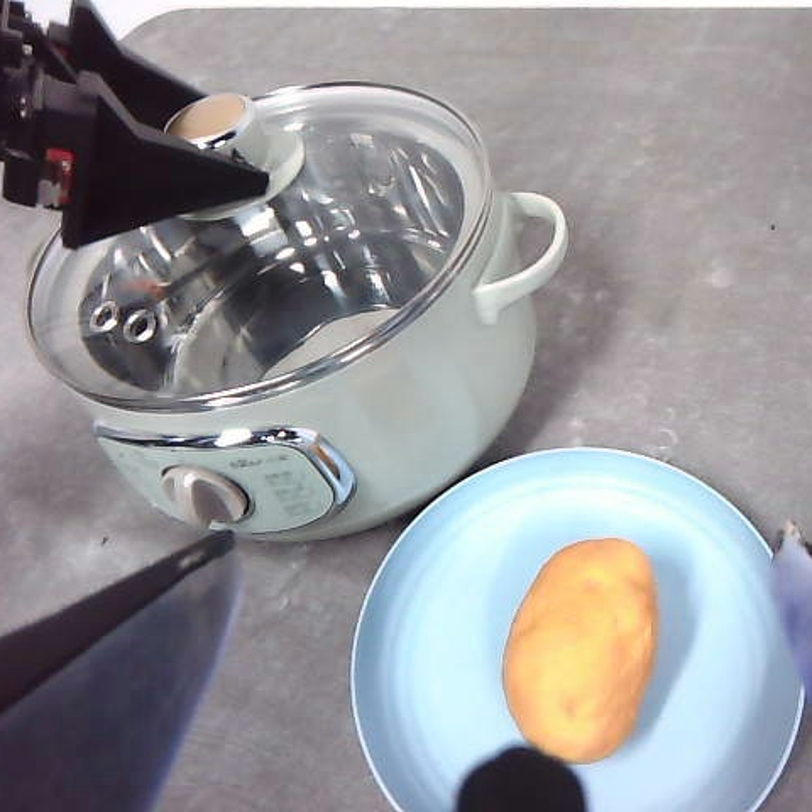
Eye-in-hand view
Q1. Which side edge of the image is the lid not close to, left or right?
A1. right

Q2. If both were the same real size, which would look bigger in the photo: the potato or the lid?
A2. the potato

Q3. If a wipe transition reveals the image starting from the right edge, is the gripper revealed after or before the lid?
A3. before

Q4. Suppose a haze effect is added that grows stronger toward the bottom of the picture; which of the lid or the potato looks hazier?
A4. the potato

Q5. For the shortest reach from an image edge to the plate at [707, 745], should the arm enter from the right or left edge?
A5. right

